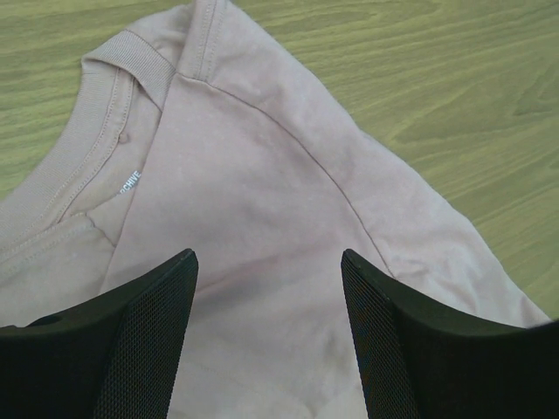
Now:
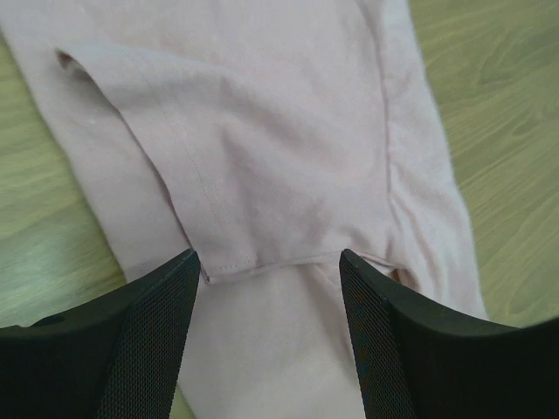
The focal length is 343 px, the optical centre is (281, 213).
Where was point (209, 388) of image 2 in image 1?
[217, 386]
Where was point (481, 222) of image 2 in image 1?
[509, 254]
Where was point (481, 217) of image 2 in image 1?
[509, 250]
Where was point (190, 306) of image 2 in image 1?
on the gripper
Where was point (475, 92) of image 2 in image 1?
[510, 122]
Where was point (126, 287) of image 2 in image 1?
on the gripper
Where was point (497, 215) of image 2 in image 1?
[528, 249]
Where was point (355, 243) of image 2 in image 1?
hidden
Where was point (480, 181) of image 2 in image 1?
[511, 212]
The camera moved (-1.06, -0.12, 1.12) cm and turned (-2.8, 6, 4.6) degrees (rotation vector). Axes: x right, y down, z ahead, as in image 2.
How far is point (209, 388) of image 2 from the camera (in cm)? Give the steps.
Same point in image 1: (217, 386)
Lens distortion: small
Corrected for the turn = (217, 386) rotated by (2.8, -6, -4.6) degrees = (195, 375)
Shift in x = 195 − 209 = -14 px
Pixels from centre = 195 − 281 = -86 px
Depth = (focal length × move right − pixels from centre × move ahead) ÷ shift = (343 × (-1.06) − (-86) × 1.12) ÷ (-14) = (-363.58 − (-96.32)) ÷ (-14) = -267.26 ÷ (-14) = 19.1 cm
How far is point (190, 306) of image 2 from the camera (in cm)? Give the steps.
Same point in image 1: it moves with the camera, so can't triangulate
Depth by eye ≈ 13.6 cm
